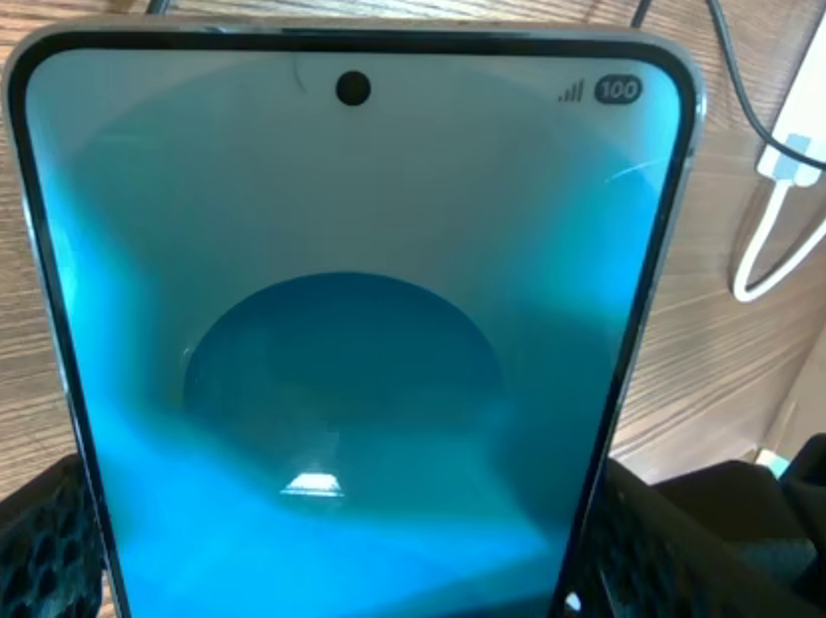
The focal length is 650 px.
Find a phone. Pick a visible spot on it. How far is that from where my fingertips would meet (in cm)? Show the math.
Where the fingertips would meet: at (334, 490), depth: about 9.5 cm
Phone: at (350, 208), depth: about 7.0 cm
Forward = object depth - fingertip depth = 7.0 - 9.5 = -2.5 cm
Right of the fingertips: about 0.2 cm
Down from the fingertips: about -3.9 cm
Distance = sqrt(forward^2 + right^2 + down^2) = sqrt((-2.5)^2 + 0.2^2 + (-3.9)^2) = 4.6 cm
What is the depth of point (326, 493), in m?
0.089
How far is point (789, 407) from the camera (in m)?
0.775
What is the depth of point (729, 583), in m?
0.062
